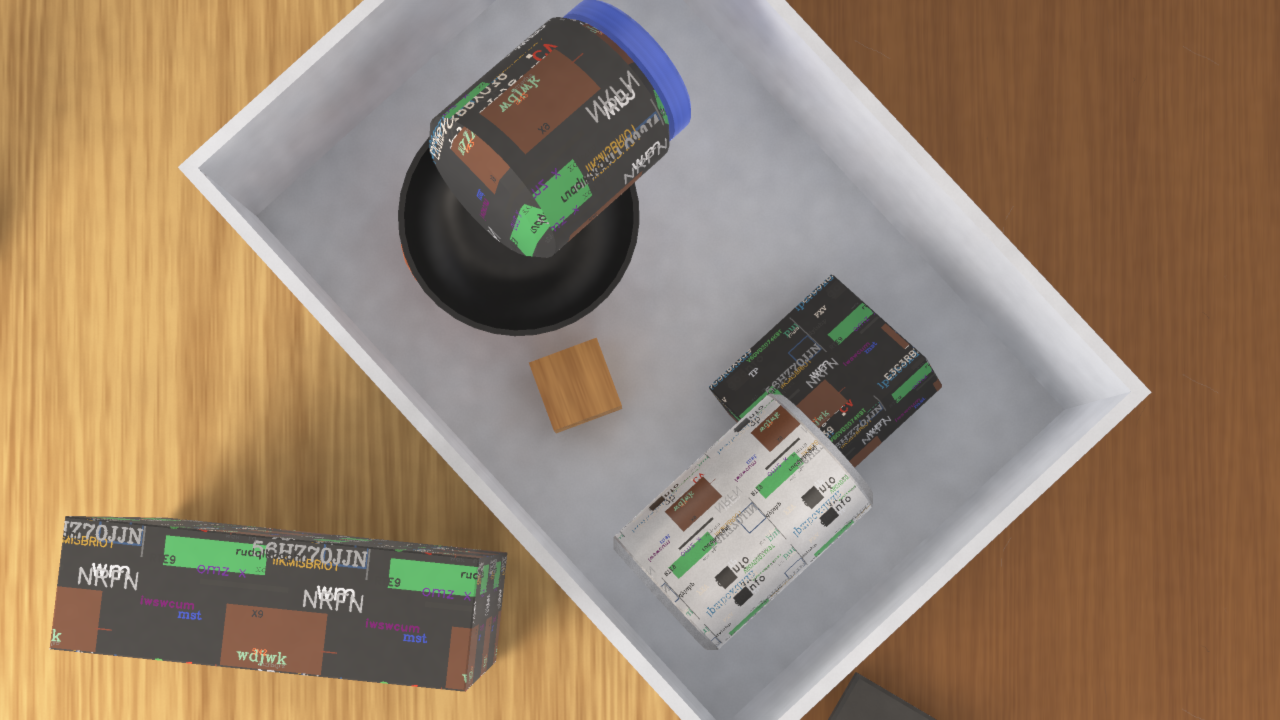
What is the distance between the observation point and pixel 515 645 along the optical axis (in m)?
1.231

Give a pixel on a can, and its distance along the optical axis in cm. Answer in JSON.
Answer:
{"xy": [744, 521], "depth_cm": 109.0}

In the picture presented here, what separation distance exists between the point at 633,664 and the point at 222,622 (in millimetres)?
187

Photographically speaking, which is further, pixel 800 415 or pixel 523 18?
pixel 523 18

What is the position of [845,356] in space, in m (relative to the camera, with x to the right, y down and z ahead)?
(0.105, -0.002, 1.189)

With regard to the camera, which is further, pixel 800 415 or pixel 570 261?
pixel 570 261

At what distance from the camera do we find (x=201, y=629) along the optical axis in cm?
100.7

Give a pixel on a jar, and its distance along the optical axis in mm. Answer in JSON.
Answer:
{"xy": [560, 127], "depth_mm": 1045}

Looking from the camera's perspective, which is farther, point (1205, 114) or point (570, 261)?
point (1205, 114)

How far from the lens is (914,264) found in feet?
4.076

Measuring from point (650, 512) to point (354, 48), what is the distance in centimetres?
26.3

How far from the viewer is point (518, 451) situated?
4.051 ft

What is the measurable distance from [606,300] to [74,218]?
288 millimetres

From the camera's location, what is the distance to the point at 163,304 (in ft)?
4.078

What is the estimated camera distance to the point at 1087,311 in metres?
1.246

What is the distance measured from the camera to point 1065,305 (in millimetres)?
1073

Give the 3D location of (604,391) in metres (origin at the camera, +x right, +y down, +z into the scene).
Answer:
(-0.018, 0.016, 1.200)

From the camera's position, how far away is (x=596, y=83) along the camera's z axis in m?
1.053

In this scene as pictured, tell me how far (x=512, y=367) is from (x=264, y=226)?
0.150 meters
